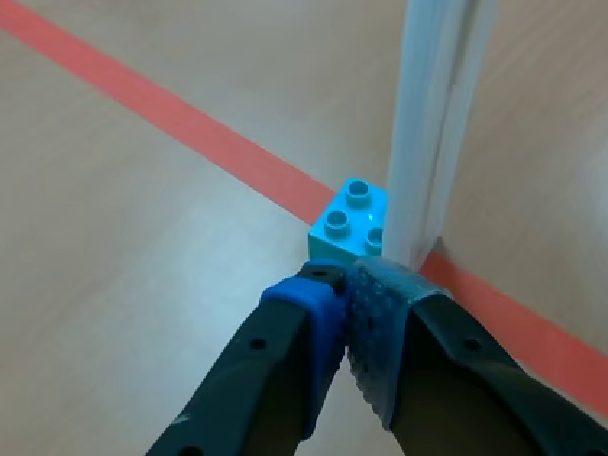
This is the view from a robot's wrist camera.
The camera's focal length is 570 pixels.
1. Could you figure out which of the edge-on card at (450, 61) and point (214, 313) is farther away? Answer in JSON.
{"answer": "point (214, 313)"}
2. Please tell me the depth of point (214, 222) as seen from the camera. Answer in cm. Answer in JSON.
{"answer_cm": 23.2}
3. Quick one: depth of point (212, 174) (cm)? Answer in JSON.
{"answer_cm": 24.8}
